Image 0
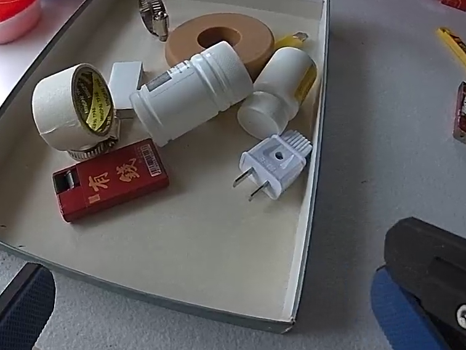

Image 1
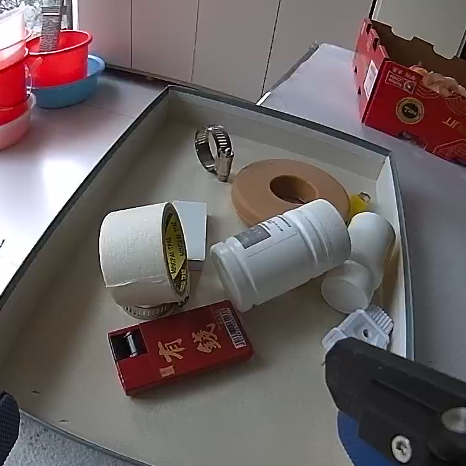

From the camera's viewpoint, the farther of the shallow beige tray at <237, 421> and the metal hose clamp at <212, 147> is the metal hose clamp.
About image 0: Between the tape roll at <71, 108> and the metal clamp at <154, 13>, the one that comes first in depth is the tape roll.
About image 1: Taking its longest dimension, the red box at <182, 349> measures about seven centimetres.
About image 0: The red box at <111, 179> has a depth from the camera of twenty-two centimetres.
